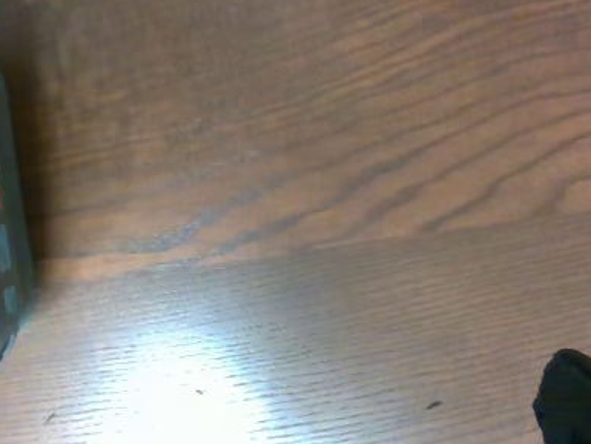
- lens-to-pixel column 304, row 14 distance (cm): 30
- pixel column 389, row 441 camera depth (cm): 32
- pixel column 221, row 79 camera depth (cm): 31
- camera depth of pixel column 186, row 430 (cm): 33
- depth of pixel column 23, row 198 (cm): 32
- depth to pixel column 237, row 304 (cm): 32
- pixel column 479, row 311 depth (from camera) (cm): 32
